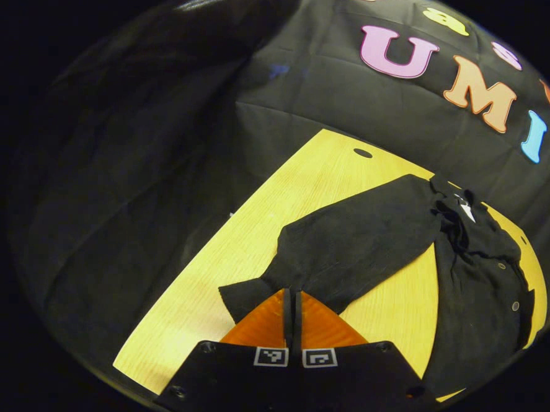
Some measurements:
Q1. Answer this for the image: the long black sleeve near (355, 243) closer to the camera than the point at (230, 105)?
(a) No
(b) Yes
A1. b

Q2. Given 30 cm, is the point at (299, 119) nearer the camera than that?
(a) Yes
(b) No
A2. b

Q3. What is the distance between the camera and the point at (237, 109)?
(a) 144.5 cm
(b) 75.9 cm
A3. b

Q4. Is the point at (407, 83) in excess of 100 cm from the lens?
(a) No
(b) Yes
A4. a

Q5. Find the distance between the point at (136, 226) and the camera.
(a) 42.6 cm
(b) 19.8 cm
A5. a

